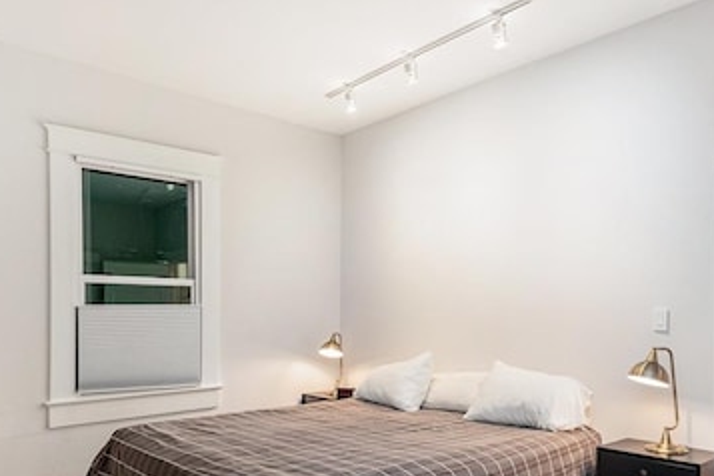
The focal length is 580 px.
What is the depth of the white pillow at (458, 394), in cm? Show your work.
Edge pixels: (424, 407), (485, 374)
Actual span ≈ 45.1 cm
Apparent span = √((485 − 424)² + (407 − 374)²) = 69 px
Distance = focal length × actual span / apparent span = 580 × 45.1 / 69 = 379.1 cm
